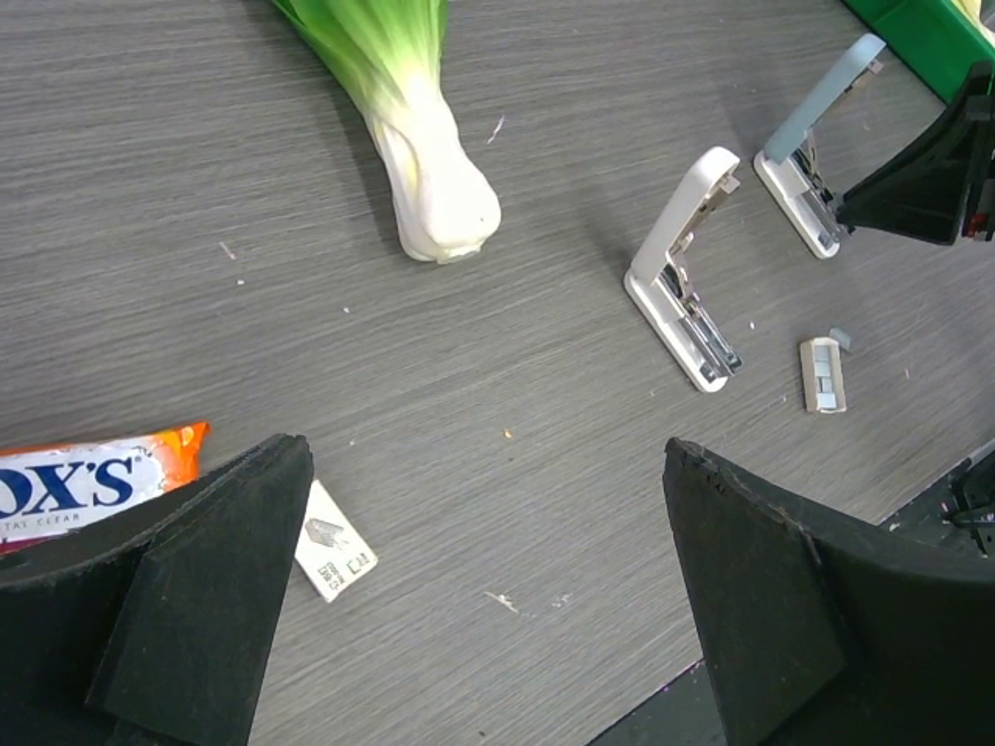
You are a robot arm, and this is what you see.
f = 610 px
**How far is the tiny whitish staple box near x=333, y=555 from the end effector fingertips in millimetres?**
approximately 183 mm

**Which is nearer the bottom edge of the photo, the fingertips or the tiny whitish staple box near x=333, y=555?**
the tiny whitish staple box near x=333, y=555

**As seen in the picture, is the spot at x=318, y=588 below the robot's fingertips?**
yes

